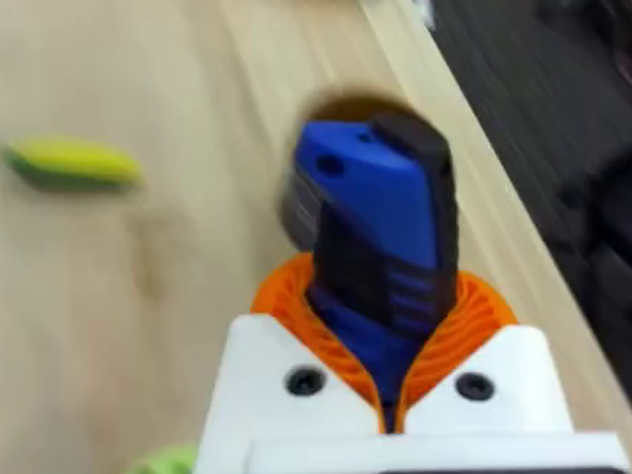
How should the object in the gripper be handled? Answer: Keep a steady grip on it so it doesn't slip out while moving.
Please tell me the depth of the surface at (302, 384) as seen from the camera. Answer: Its depth is about 0.119 m.
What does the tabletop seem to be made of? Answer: Light wood
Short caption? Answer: Gripper holding an object over a table
